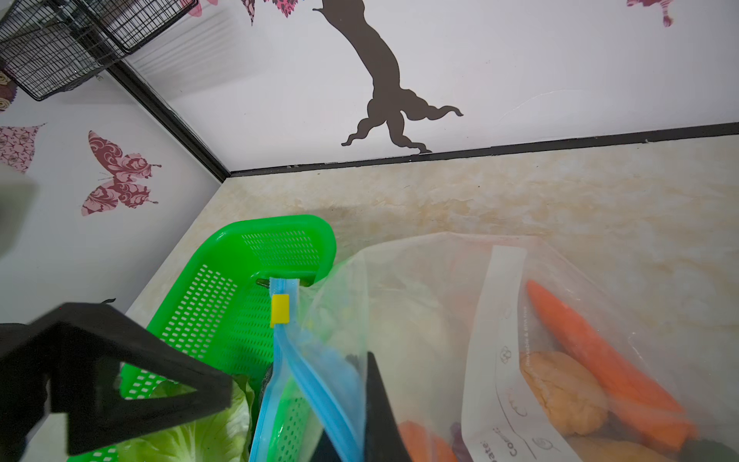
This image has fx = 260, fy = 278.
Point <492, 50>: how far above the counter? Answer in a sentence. Its height is 126 mm.
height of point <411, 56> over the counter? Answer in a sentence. Its height is 148 mm.
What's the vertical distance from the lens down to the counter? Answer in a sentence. It's 318 mm up.
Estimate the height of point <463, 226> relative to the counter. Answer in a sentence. Its height is 0 mm.
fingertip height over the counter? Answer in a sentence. The drop is 222 mm.
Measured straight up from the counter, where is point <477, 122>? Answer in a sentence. Its height is 26 mm.
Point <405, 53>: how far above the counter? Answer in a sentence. Its height is 154 mm.
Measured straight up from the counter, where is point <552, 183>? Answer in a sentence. It's 0 mm up.
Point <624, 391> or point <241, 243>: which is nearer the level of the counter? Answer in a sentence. Point <624, 391> is lower.
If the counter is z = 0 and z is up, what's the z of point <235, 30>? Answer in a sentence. Its height is 272 mm.
